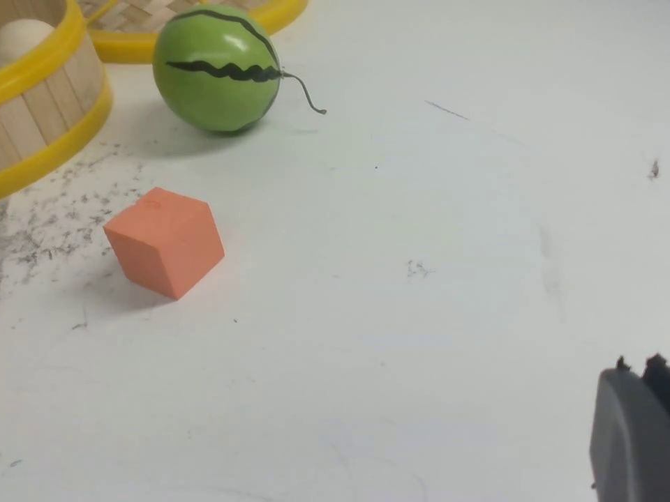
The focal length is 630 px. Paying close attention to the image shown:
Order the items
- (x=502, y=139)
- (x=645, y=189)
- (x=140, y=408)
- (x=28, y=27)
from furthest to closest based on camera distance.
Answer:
(x=28, y=27) > (x=502, y=139) > (x=645, y=189) > (x=140, y=408)

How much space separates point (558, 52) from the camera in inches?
17.86

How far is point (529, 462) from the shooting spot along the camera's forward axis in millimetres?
228

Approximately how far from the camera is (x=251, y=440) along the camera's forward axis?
25.2 centimetres

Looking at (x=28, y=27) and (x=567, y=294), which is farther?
(x=28, y=27)

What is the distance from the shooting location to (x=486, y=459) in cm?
23.2

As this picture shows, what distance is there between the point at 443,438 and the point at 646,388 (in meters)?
0.15

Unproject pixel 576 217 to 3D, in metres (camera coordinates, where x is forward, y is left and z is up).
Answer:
(0.322, -0.126, 0.018)

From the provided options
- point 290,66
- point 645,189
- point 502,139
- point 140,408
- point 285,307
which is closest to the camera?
point 140,408

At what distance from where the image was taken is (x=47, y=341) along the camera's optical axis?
0.31 meters

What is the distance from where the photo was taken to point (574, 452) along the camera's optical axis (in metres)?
0.23

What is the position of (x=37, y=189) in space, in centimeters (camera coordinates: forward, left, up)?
(40.3, 17.9, 3.7)

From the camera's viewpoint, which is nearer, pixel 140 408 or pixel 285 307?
pixel 140 408

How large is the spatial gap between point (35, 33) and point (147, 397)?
0.26 meters

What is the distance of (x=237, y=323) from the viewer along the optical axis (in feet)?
0.98

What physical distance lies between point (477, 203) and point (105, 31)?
35.3 cm

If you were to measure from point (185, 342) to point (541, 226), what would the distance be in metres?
0.18

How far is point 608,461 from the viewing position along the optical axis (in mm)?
86

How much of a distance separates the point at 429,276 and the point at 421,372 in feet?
0.19

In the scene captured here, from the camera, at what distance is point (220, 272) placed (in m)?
0.33

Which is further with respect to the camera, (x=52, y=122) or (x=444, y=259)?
(x=52, y=122)

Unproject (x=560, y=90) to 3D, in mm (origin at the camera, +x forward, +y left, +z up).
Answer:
(415, -151, 107)

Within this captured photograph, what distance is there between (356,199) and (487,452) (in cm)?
16.8
